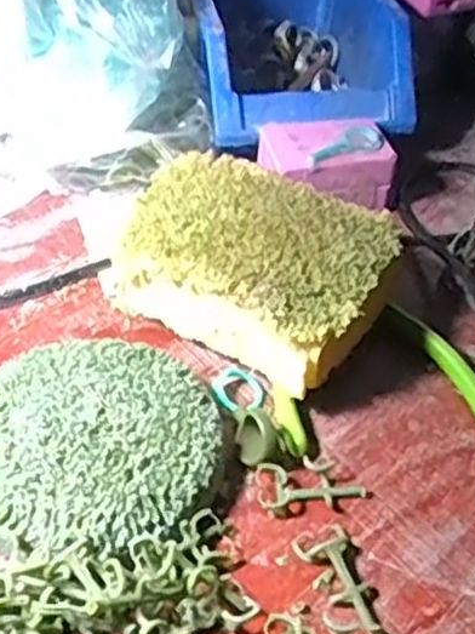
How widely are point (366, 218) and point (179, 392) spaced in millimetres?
125

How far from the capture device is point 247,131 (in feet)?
1.543

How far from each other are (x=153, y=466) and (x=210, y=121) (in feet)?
0.758

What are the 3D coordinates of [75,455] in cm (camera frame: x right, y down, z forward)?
(-6.2, 5.3, 31.6)

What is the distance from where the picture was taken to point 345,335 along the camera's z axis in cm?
34.9

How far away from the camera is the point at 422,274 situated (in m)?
0.439

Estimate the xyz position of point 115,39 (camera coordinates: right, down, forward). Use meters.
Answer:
(-0.063, -0.144, 0.427)

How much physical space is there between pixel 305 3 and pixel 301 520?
0.426 meters

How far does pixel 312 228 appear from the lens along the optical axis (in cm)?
38.0

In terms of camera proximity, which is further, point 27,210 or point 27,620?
point 27,210

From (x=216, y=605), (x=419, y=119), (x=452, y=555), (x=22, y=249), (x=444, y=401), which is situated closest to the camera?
(x=216, y=605)

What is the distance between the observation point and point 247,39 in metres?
0.580

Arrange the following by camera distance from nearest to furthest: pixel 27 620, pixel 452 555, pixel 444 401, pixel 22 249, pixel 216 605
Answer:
pixel 27 620, pixel 216 605, pixel 452 555, pixel 444 401, pixel 22 249

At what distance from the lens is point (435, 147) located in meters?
0.528

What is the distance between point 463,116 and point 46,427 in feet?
1.193

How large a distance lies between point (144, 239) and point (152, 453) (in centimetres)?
11.2

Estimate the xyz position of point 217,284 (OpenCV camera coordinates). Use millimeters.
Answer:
(-9, -14, 353)

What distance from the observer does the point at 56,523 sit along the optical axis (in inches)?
11.75

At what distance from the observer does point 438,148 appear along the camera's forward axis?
1.736 feet

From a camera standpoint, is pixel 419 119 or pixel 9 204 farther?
pixel 419 119

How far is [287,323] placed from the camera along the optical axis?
0.348m

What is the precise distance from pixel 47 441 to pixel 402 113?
0.983ft

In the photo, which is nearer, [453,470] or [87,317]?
[453,470]
